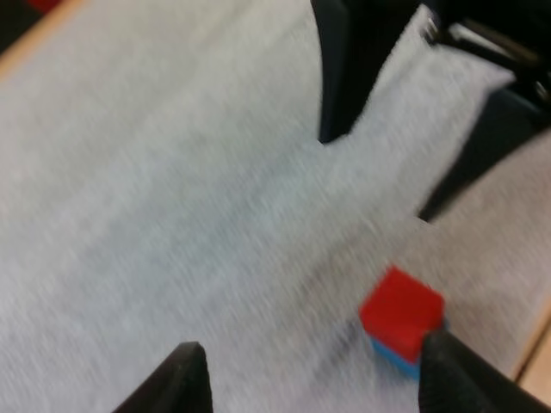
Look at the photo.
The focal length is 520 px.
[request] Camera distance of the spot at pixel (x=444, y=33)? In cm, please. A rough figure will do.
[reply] 17 centimeters
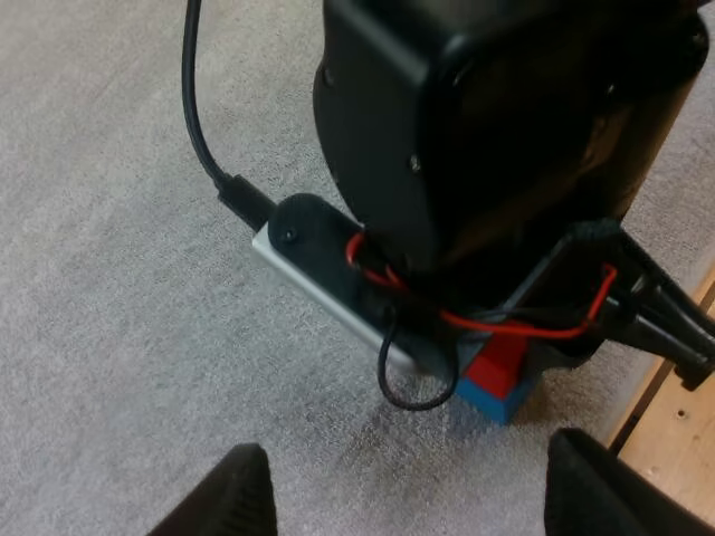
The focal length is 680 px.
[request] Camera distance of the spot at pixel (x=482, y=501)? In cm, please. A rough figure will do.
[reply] 37 centimeters
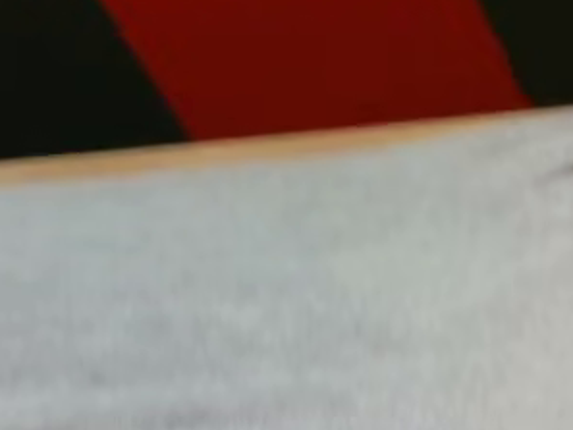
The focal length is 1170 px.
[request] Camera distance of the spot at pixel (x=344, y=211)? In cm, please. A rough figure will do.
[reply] 67 centimeters
